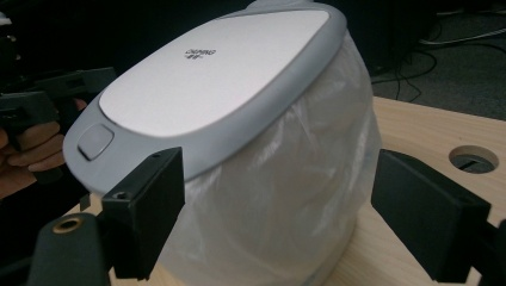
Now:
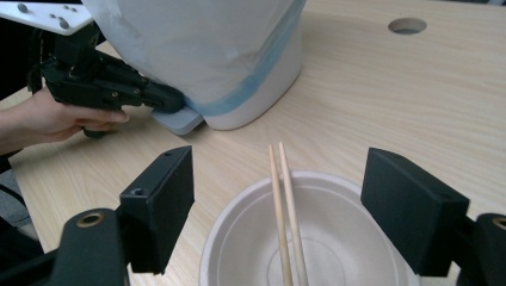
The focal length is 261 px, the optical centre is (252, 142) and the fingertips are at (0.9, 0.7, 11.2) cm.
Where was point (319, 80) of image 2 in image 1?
[377, 237]
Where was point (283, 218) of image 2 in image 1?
out of view
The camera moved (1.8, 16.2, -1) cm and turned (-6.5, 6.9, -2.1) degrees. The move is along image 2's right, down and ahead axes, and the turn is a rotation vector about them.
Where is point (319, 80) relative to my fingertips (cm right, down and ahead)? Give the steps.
Same point in image 1: (377, 237)
Lens distortion: small
Without the rotation = (377, 237) rotated by (6.5, -6.9, 2.1) degrees = (334, 205)
Shift in y = 205 - 80 = 125 px
Pixels from centre = 205 - 142 = 63 px
Depth = (focal length * move down - pixels from centre * move ahead) / shift = (261 * 16.2 - 63 * (-1)) / 125 = (4228.2 - (-63)) / 125 = 4291.2 / 125 = 34.3 cm
Right of the camera ≈ 8.8 cm
Down from the camera ≈ -8.3 cm
Offset = (right, down, depth) - fingertips = (8.8, -8.3, 34.3) - (0.9, 0.7, 11.2) = (7.9, -9.0, 23.1) cm
Between the fingers? no
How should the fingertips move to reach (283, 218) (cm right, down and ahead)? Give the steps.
Same point in image 1: out of view, so can't triangulate
Estimated depth ≈ 18.2 cm
Right of the camera = (x - centre x) * depth / focal length = (283 - 252) * 18.2 / 261 = 2.2 cm
Down from the camera = (y - centre y) * depth / focal length = (218 - 142) * 18.2 / 261 = 5.3 cm
Offset = (right, down, depth) - fingertips = (2.2, 5.3, 18.2) - (0.9, 0.7, 11.2) = (1.3, 4.6, 7.0) cm
Between the fingers? no
